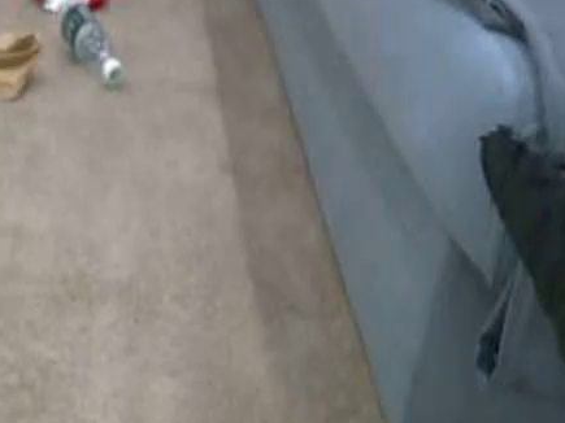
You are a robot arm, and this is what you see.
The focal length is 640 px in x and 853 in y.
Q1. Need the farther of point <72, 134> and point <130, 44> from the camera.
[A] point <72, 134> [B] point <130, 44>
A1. [B] point <130, 44>

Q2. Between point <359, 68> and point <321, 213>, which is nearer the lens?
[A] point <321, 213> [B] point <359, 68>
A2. [B] point <359, 68>

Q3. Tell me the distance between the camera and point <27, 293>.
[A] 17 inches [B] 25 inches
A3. [B] 25 inches

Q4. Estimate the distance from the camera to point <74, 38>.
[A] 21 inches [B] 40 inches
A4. [B] 40 inches

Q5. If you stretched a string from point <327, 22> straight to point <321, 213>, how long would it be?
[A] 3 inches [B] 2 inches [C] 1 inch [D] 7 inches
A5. [D] 7 inches

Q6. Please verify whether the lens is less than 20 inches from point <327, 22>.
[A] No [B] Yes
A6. [A] No

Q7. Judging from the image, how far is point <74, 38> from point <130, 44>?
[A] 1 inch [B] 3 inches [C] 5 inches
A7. [C] 5 inches

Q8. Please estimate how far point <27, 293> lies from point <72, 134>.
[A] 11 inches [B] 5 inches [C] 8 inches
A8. [A] 11 inches

